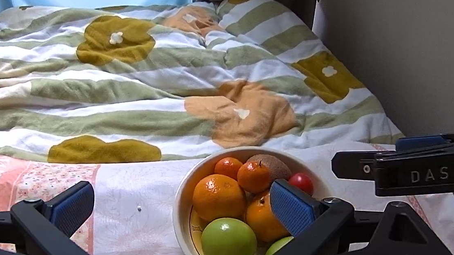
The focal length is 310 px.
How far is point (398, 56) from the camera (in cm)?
87.7
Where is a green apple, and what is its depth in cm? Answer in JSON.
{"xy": [228, 240], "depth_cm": 27.2}
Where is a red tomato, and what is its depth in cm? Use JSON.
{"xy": [303, 177], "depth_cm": 35.4}
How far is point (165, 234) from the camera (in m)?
0.329
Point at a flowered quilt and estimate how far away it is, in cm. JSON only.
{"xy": [151, 83], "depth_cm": 83.7}
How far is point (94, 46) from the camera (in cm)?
94.2
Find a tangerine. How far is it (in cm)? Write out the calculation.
Position in the image: (219, 196)
Endpoints: (192, 199), (244, 194)
Size in the image = √((244 − 192)² + (199 − 194)²) = 52 px
Actual size ≈ 5.7 cm
Depth = focal length × actual size ÷ size in the image = 310 × 5.7 ÷ 52 = 34.0 cm
